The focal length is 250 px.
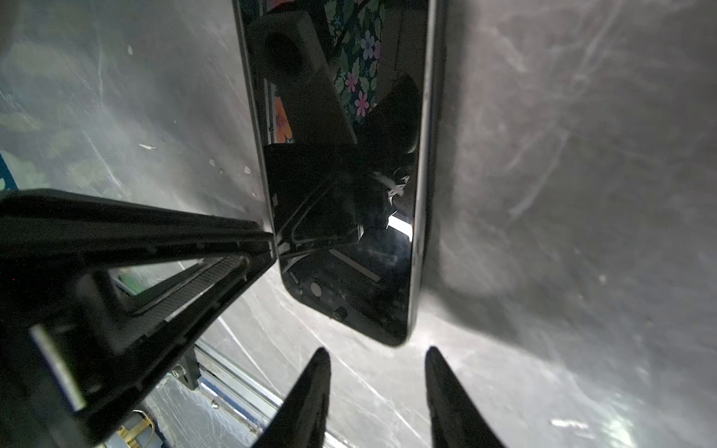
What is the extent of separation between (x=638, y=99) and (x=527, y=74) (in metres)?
0.026

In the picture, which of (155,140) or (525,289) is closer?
(525,289)

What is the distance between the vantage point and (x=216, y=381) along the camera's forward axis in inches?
10.20

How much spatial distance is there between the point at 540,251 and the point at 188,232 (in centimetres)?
12.4

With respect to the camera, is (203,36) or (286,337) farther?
(286,337)

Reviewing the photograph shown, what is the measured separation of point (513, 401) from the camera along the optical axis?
0.356 ft

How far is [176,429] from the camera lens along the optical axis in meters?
0.410

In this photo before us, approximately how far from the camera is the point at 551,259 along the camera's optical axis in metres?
0.082

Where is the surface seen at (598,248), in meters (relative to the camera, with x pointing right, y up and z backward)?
(0.067, -0.009, -0.075)

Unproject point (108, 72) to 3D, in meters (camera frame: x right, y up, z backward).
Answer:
(-0.161, 0.082, -0.152)

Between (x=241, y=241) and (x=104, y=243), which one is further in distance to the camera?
(x=241, y=241)

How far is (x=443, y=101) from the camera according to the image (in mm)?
79

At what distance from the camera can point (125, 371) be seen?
0.273ft

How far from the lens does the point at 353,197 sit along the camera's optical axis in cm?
9.5

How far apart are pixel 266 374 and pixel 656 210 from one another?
0.250 metres

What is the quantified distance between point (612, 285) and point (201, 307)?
0.479 feet

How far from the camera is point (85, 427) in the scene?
0.243 feet
